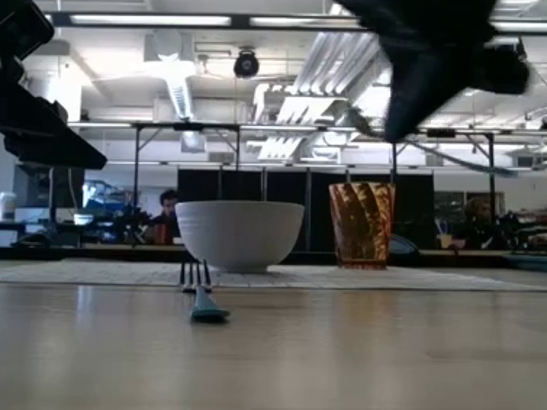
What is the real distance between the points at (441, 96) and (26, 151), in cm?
33.0
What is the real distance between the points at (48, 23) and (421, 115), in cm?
29.8
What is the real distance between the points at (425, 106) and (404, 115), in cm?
1.8
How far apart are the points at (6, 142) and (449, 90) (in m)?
0.36
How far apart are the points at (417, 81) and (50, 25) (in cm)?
28.5
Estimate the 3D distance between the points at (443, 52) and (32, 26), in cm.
30.3
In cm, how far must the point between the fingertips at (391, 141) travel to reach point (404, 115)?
2.5
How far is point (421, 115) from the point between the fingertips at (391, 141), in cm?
3.0
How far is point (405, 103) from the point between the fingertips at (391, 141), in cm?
3.3
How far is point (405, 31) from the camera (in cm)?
34.3
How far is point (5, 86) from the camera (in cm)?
29.3
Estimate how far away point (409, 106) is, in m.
0.36
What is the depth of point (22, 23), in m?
0.36
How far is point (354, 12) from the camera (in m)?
0.35
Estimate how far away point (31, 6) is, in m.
0.35
